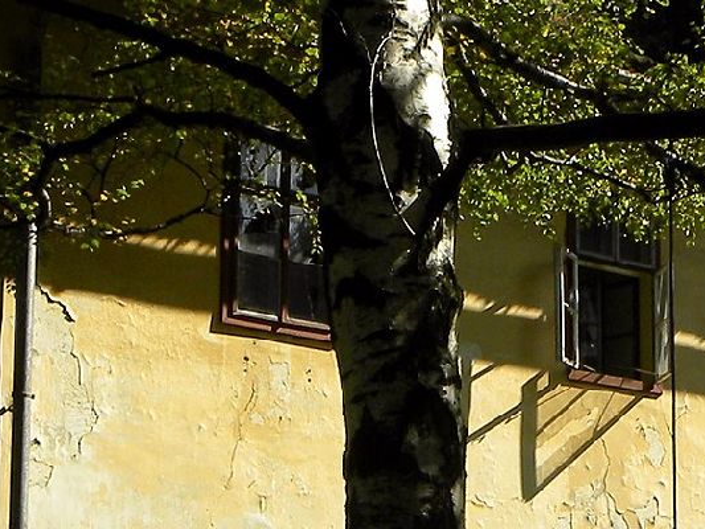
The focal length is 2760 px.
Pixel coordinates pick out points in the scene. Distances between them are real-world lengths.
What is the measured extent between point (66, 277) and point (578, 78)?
2.68 metres

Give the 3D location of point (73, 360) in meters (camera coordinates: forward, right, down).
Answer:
(13.52, -1.36, 0.47)

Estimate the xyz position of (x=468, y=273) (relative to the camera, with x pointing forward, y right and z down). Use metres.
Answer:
(15.61, 0.66, 0.05)

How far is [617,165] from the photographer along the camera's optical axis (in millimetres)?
13665

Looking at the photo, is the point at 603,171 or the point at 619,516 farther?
the point at 619,516

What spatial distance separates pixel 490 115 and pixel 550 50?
1040 millimetres

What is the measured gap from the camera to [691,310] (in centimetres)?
1698

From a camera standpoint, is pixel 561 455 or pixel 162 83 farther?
pixel 561 455

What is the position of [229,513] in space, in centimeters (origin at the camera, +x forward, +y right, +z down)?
(1410, -63, 127)

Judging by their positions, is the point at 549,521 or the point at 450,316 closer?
the point at 450,316

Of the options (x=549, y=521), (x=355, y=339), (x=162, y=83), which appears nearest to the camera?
(x=355, y=339)

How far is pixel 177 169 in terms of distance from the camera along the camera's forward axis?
46.5 feet

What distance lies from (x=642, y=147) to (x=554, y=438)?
9.45 ft

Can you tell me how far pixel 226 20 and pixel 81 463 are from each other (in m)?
2.37

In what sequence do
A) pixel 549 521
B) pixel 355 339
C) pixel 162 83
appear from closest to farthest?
pixel 355 339
pixel 162 83
pixel 549 521

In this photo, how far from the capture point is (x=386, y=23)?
30.0 ft

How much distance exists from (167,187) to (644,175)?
95.4 inches

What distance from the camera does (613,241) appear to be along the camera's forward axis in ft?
55.0

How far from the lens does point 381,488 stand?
8.45 m

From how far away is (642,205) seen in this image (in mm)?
13975

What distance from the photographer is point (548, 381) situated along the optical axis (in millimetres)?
15997

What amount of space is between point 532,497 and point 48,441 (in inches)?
136

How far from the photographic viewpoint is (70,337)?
44.4 feet
